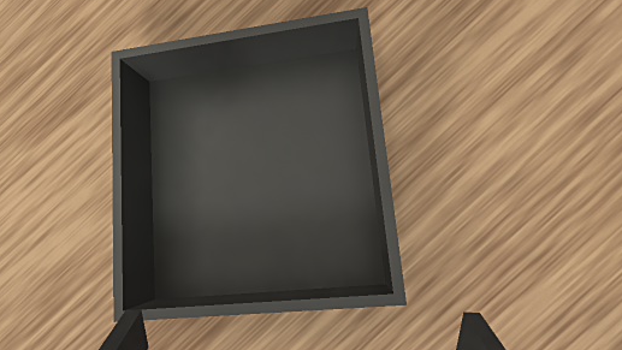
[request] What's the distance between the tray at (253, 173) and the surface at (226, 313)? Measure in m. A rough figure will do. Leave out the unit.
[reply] 0.07
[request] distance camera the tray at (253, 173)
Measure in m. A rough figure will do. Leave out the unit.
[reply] 0.19
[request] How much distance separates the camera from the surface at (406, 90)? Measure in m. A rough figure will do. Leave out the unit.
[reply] 0.19
